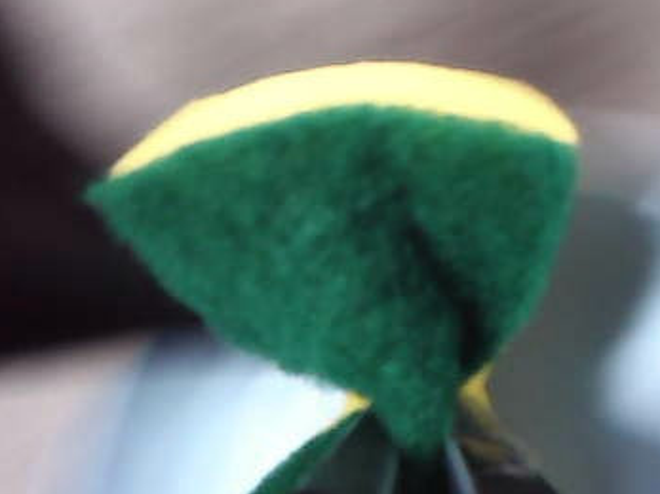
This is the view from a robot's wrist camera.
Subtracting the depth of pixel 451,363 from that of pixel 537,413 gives 0.114 m.
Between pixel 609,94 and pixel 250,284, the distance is 0.167 m.
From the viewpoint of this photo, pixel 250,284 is 0.124 m away.
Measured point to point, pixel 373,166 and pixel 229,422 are 0.161 m apart.
